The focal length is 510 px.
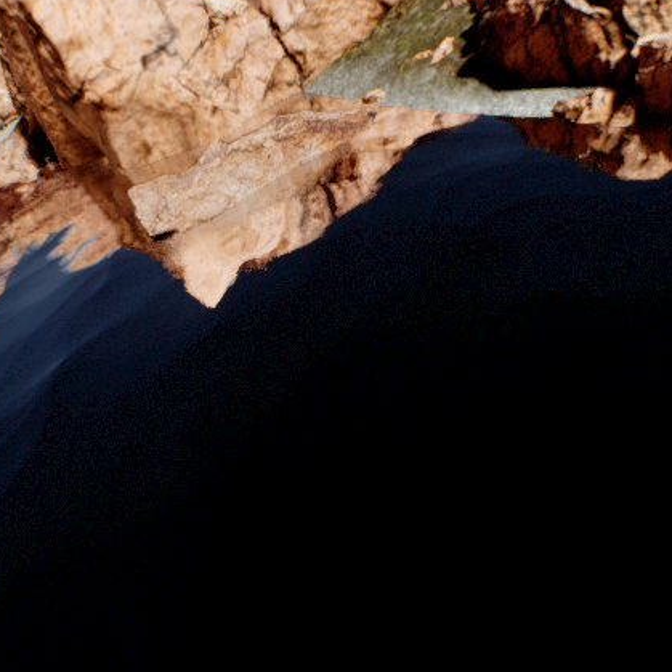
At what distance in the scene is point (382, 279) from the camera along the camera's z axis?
1562 cm

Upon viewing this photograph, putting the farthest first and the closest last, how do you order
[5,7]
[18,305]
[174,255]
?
1. [5,7]
2. [18,305]
3. [174,255]

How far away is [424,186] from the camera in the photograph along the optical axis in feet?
62.9

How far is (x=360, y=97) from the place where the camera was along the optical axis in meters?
29.5

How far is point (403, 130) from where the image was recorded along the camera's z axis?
23.9 m

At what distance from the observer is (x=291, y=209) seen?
2135 cm

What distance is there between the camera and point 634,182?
15386mm

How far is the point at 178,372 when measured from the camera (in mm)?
15232

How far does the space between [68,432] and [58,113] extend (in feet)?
111

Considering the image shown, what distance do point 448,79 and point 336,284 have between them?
15206 mm

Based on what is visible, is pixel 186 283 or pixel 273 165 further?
pixel 273 165

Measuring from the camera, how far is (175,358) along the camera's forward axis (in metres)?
15.8

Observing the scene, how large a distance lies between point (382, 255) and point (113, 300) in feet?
37.0

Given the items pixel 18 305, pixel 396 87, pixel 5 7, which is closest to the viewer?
pixel 18 305

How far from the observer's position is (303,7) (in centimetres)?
3350

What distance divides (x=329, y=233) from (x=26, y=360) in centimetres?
1257

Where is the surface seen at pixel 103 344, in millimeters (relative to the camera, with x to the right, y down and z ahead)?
(-8446, 270, 17881)

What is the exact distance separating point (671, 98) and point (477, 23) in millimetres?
12823

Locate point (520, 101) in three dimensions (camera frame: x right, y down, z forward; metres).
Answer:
(7.49, -9.67, 21.53)

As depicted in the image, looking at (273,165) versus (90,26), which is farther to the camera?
(90,26)

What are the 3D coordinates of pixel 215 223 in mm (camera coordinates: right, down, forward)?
(-5511, -5130, 22700)

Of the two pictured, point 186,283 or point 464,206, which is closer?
point 464,206

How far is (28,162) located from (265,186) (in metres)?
34.9
